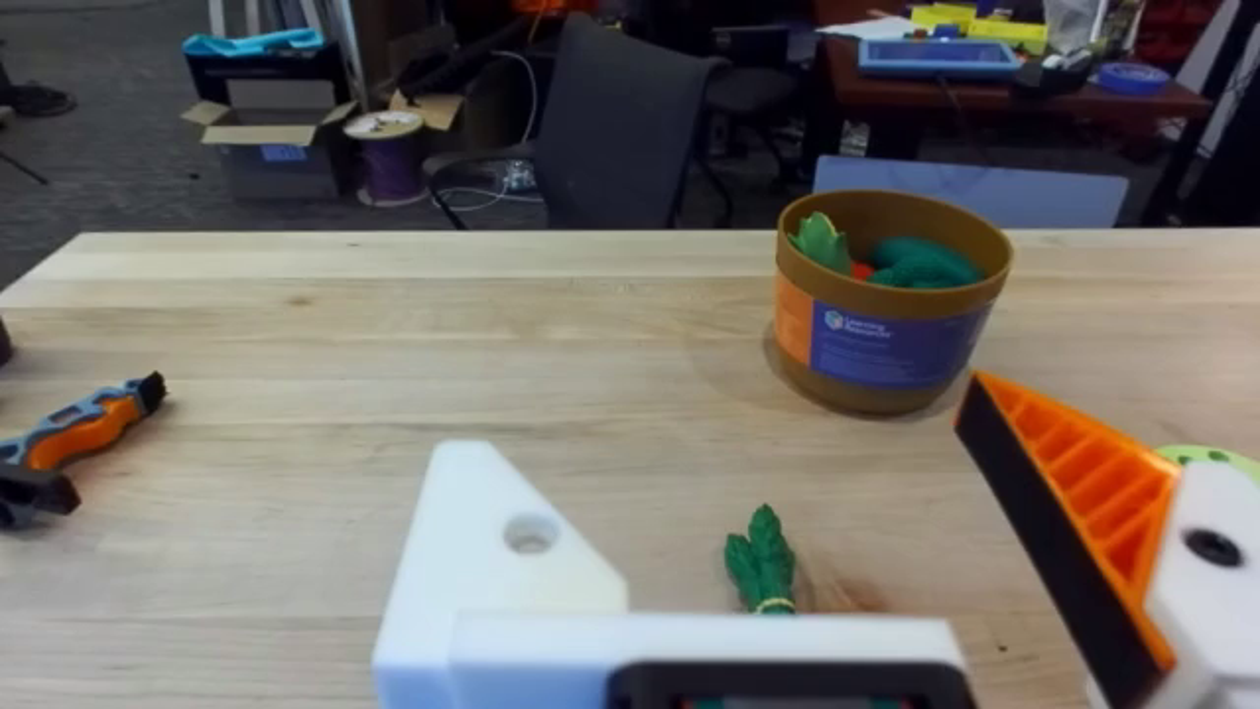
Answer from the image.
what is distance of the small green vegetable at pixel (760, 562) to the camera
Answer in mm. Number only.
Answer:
333
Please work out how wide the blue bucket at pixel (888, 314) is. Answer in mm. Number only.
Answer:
120
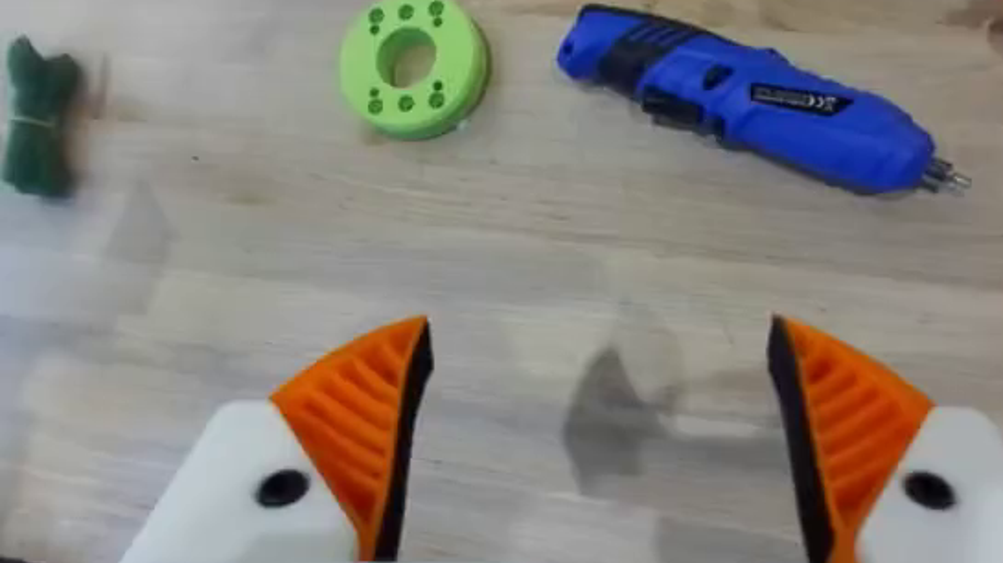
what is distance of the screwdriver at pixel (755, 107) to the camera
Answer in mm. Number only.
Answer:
346
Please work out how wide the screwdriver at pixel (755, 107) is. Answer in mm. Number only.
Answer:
52
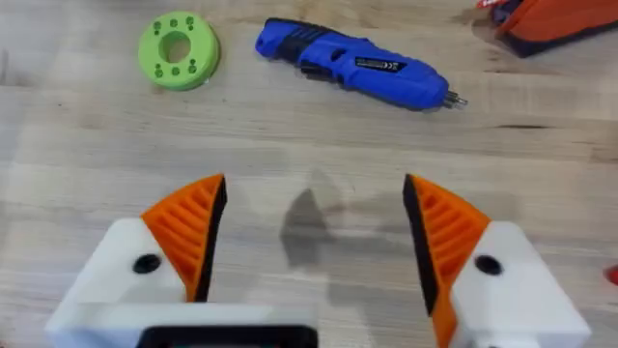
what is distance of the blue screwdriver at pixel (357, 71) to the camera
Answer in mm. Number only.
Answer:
355
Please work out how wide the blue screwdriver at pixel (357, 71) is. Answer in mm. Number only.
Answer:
54
